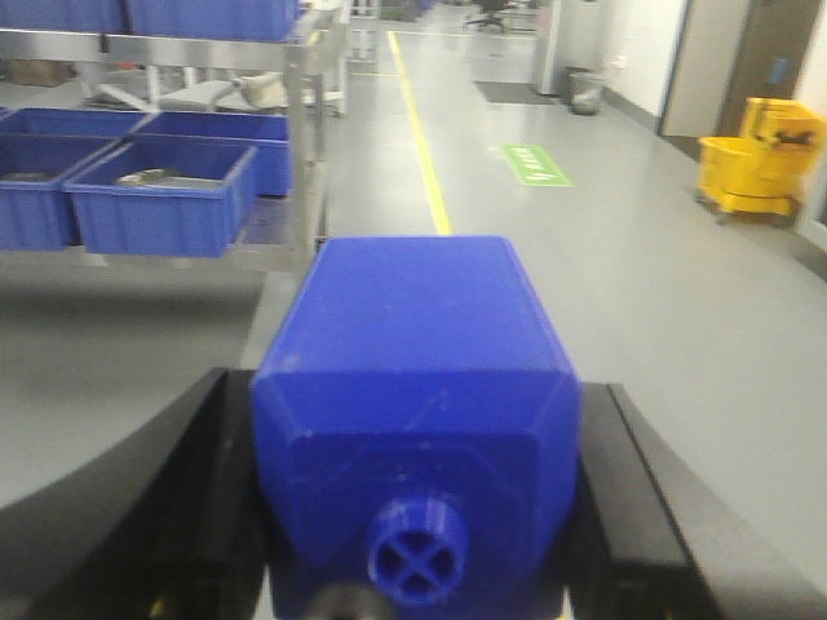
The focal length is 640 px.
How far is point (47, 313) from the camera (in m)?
2.001
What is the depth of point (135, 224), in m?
1.490
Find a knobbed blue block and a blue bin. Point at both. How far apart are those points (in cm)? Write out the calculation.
Knobbed blue block: at (418, 386), depth ≈ 8.2 cm
Blue bin: at (124, 220), depth ≈ 148.4 cm
Gap in the image plane ≈ 65.0 cm
Depth gap = 148.4 - 8.2 = 140.2 cm
Total distance = sqrt(gap in the image plane^2 + depth gap^2) = sqrt(65.0^2 + 140.2^2) = 154.5 cm
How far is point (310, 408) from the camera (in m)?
0.081
